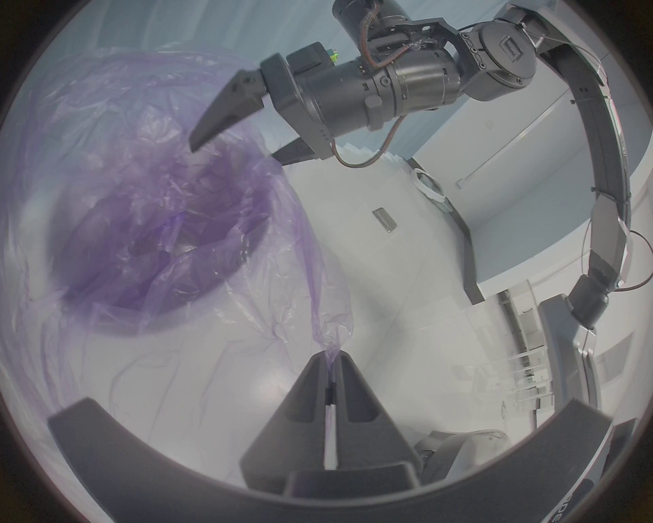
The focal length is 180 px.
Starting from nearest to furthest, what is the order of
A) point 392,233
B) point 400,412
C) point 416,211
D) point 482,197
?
point 400,412 → point 392,233 → point 416,211 → point 482,197

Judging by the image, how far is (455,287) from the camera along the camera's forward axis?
2.723 feet

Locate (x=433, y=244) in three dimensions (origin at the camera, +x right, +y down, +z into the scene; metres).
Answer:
(0.612, -0.101, 0.913)

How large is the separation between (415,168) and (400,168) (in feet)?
0.803

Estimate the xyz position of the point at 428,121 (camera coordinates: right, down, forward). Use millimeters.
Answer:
(806, -1114, 1039)

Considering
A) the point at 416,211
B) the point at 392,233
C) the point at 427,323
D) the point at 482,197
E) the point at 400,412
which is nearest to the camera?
the point at 400,412

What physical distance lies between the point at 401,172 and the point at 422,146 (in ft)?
2.073

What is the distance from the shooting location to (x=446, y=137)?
1.262 metres

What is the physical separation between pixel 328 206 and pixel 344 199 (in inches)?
4.20

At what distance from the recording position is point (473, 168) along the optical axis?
1247mm

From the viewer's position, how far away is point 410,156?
1.530 m

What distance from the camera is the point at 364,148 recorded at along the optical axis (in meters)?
0.972

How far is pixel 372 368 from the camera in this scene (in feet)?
1.235

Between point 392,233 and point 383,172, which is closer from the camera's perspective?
point 392,233

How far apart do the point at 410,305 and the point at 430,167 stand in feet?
5.397

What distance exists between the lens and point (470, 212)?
1.443 meters

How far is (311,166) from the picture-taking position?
637 millimetres

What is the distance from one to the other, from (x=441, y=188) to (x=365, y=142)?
3.486ft

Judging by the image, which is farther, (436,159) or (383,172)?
(436,159)

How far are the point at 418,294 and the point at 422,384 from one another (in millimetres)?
319

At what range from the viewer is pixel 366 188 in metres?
0.787

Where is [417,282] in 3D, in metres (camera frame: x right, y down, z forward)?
(0.361, 0.080, 0.652)

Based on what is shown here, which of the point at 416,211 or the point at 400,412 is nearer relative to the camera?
the point at 400,412
